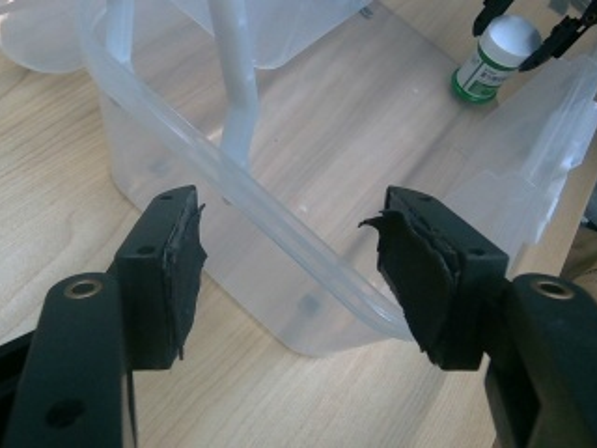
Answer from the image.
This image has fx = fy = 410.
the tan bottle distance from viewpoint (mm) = Not found.
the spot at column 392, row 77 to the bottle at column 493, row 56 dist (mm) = 73
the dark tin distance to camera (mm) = Not in the image.
